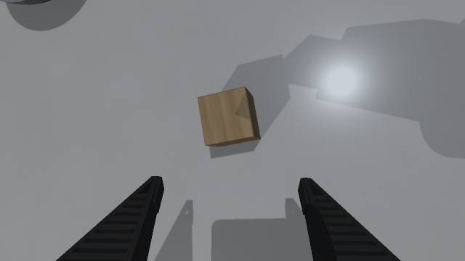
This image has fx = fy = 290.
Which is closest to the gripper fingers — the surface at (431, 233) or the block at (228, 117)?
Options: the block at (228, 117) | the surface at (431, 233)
the block at (228, 117)
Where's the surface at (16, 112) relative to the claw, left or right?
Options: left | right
left
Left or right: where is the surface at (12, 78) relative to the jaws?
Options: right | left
left
